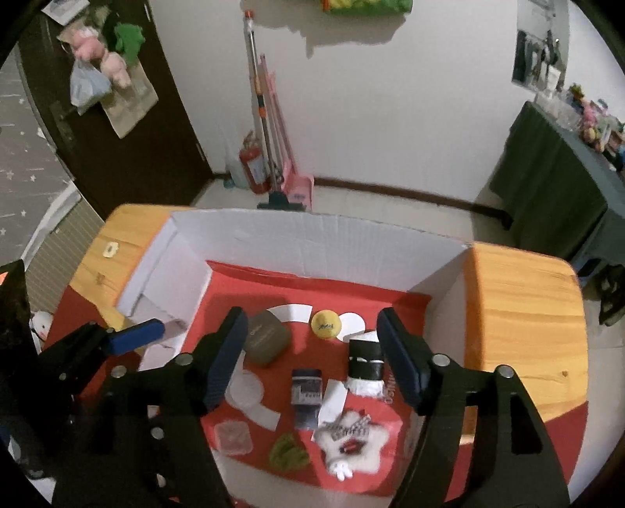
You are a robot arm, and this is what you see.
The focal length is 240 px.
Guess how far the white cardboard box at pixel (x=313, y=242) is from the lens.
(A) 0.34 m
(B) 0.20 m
(B) 0.20 m
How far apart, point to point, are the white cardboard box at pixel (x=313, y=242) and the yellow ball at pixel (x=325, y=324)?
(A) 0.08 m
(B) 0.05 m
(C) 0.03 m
(A) 0.08 m
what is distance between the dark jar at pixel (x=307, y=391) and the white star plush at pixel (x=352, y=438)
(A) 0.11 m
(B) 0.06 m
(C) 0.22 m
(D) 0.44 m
(B) 0.06 m
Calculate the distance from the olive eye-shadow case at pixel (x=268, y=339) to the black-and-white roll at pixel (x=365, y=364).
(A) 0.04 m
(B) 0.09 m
(B) 0.09 m
